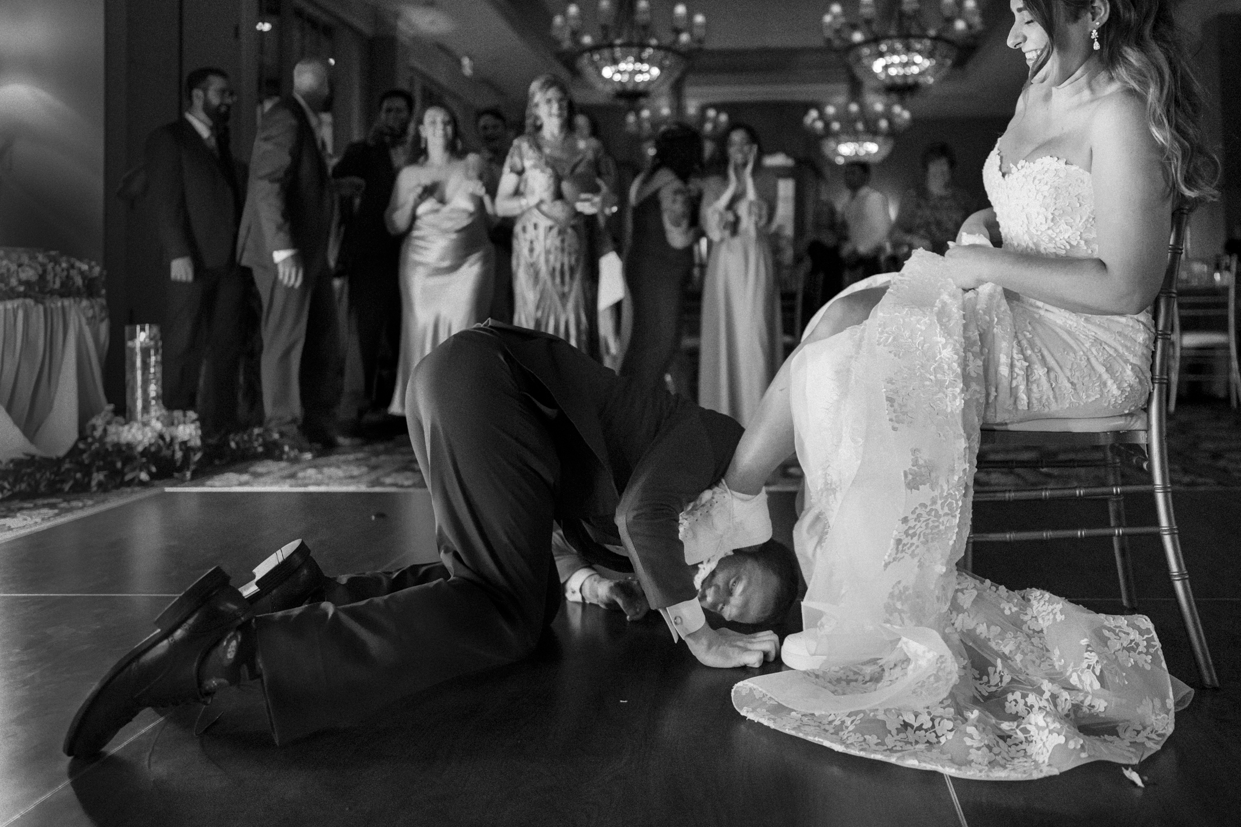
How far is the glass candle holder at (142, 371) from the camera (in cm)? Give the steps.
Endpoints: (140, 324), (143, 418)
Physical size ~ 37.2 cm
Apparent size = sqrt((143 - 140)**2 + (418 - 324)**2) = 94 px
Focal length ~ 1090 px
Depth = focal length * physical size / apparent size = 1090 * 37.2 / 94 = 431.4 cm
